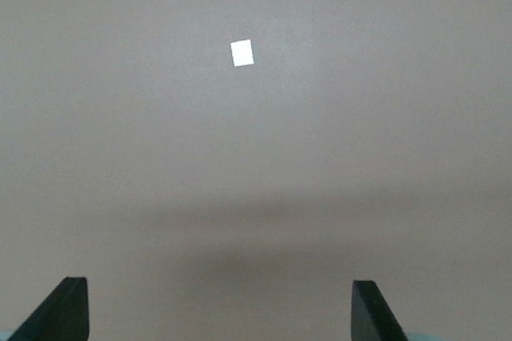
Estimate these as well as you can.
* **distance from camera to the white square @ x=242, y=51:** 22 inches
* **claw alignment to the white square @ x=242, y=51:** 0 inches to the right, 4 inches up
